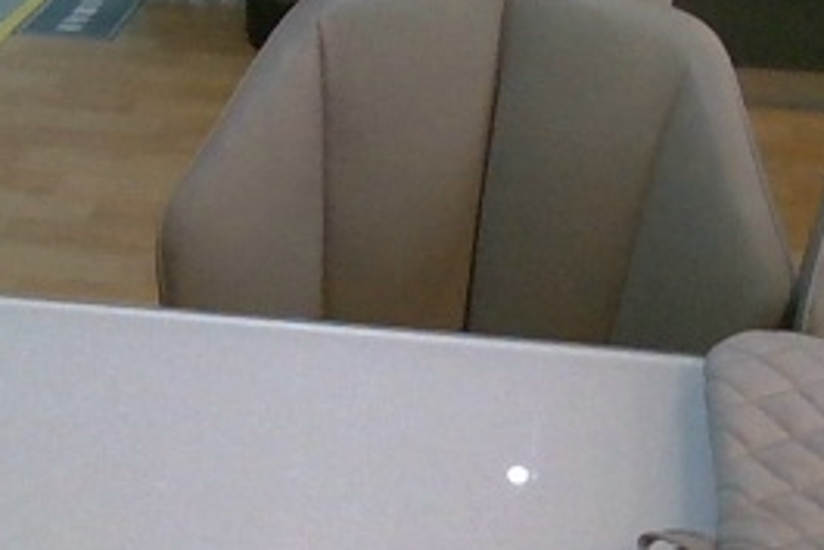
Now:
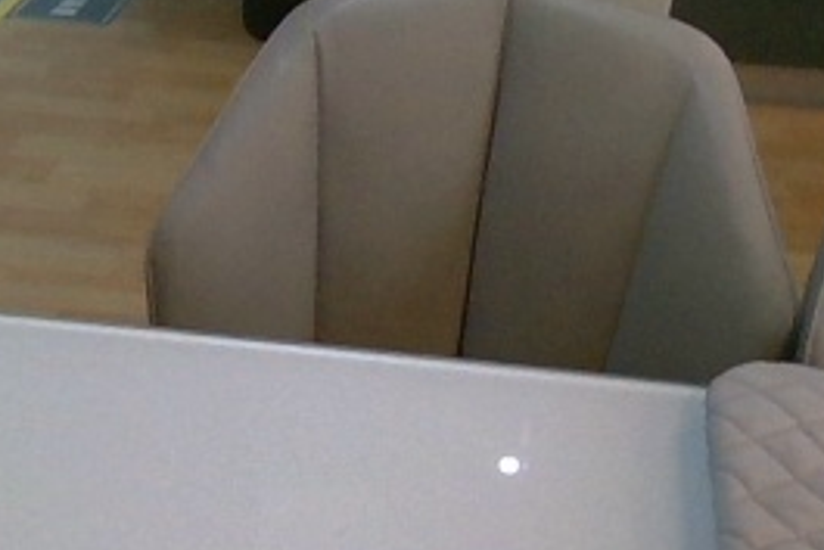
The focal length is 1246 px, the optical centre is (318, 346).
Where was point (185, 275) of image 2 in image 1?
[193, 267]
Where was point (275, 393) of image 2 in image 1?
[284, 368]
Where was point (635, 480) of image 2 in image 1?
[637, 443]
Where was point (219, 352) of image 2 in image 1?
[229, 331]
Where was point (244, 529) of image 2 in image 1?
[257, 494]
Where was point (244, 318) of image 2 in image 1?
[253, 302]
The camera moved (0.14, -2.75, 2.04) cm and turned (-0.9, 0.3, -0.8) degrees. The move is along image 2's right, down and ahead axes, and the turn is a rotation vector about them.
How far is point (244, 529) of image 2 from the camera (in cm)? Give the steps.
Same point in image 1: (257, 494)
Lens distortion: small
Without the rotation = (257, 494) rotated by (0.9, -0.3, 0.8) degrees = (249, 473)
Disparity in y = 473 − 529 = -56 px
Pixels from centre = 473 − 346 = 127 px
Depth = (focal length × move down − pixels from centre × move ahead) ÷ disparity = (1246 × (-2.75) − 127 × 2.04) ÷ (-56) = (-3426.5 − 259.08) ÷ (-56) = -3685.58 ÷ (-56) = 65.8 cm
